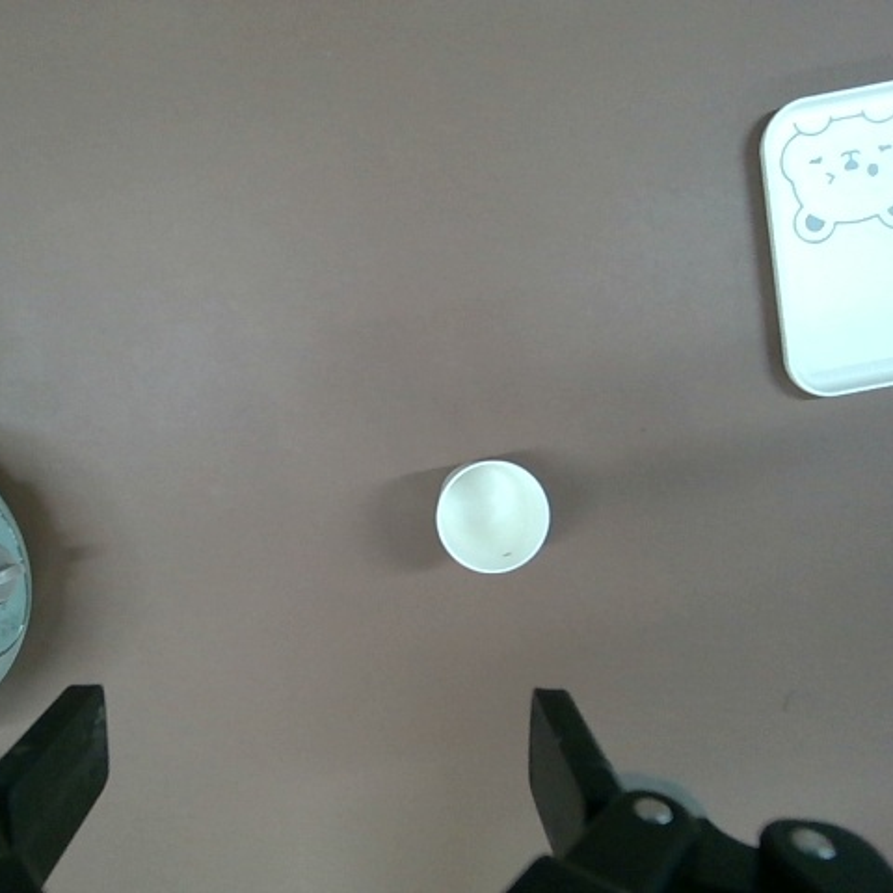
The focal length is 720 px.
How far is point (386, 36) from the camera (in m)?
0.534
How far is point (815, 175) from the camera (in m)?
0.536
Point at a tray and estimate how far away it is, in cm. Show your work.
Pixel: (854, 159)
Endpoints: (853, 90), (886, 386)
Apparent span = sqrt((886 - 853)**2 + (386 - 90)**2) = 298 px
Actual span ~ 22.2 cm
Distance = focal length * actual span / apparent span = 720 * 22.2 / 298 = 53.6 cm
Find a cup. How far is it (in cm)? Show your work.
Pixel: (492, 510)
Endpoints: (436, 516), (549, 516)
Apparent span = 549 - 436 = 113 px
Actual span ~ 7.6 cm
Distance = focal length * actual span / apparent span = 720 * 7.6 / 113 = 48.4 cm
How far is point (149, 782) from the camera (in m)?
0.603
